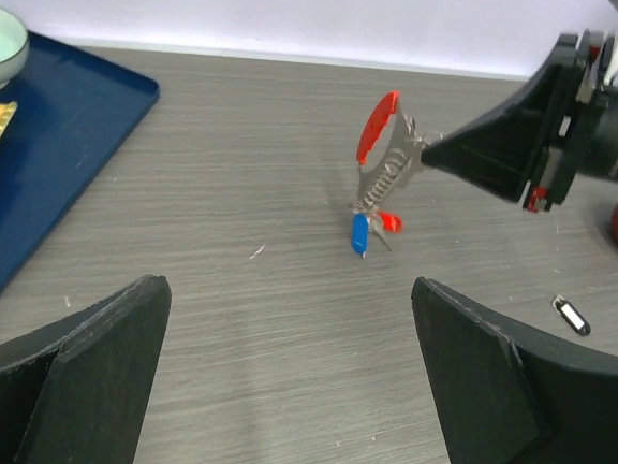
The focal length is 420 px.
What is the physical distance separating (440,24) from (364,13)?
0.135 m

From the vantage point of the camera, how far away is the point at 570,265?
1.844 feet

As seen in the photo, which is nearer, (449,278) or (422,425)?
(422,425)

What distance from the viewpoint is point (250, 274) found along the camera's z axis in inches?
17.16

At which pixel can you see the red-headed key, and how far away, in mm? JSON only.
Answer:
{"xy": [390, 220], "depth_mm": 510}

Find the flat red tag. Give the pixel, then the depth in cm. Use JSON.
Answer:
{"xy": [377, 127], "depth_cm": 41.9}

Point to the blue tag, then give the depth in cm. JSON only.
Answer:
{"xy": [359, 232], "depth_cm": 46.5}

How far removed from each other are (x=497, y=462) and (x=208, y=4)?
63.3cm

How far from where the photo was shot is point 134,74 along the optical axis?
530mm

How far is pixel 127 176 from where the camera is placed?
0.461 metres

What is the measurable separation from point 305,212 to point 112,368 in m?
0.402

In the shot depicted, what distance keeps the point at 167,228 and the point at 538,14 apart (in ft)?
2.273

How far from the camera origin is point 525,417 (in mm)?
79

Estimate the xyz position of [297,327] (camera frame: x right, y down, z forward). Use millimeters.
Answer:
(-11, 94, 418)

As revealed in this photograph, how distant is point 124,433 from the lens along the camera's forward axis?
0.108 meters

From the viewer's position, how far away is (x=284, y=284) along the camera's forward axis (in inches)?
17.32

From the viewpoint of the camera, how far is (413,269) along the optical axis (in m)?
0.493

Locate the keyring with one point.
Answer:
[383, 171]

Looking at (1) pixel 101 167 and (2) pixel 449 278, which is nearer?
(1) pixel 101 167

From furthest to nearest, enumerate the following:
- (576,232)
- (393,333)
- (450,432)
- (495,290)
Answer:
(576,232)
(495,290)
(393,333)
(450,432)

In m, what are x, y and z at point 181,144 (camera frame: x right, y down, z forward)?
(-0.153, -0.105, 0.504)
